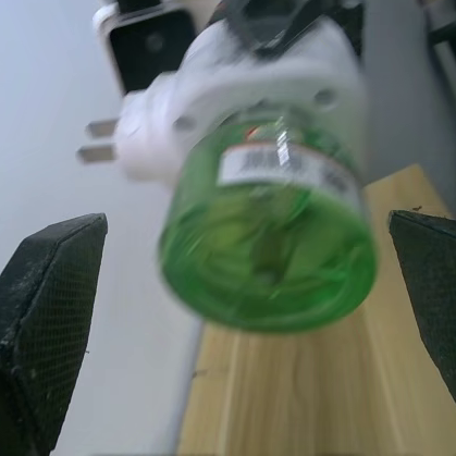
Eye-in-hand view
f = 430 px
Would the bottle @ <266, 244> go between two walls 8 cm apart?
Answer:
Yes.
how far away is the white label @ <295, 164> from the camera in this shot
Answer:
8.9 cm.
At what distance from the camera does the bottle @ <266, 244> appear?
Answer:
9.2 cm.
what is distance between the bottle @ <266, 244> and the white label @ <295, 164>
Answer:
1.8 cm.
